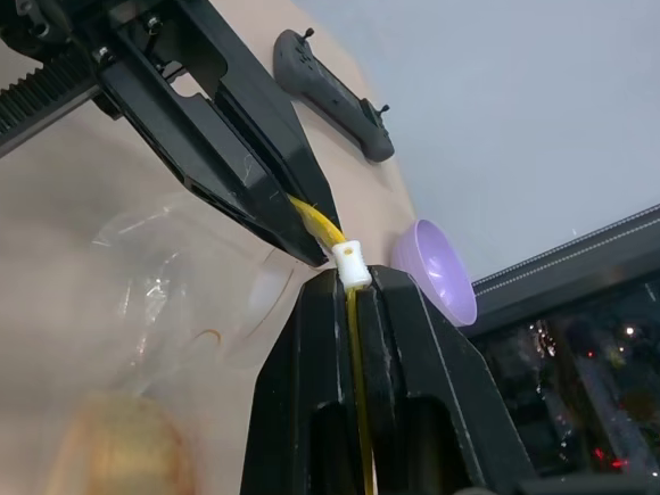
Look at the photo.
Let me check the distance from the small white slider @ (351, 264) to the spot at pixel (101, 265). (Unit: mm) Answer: 180
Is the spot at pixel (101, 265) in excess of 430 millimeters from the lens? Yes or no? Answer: no
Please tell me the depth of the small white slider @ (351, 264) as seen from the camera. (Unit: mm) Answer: 84
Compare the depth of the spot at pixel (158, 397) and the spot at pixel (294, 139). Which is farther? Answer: spot at pixel (158, 397)
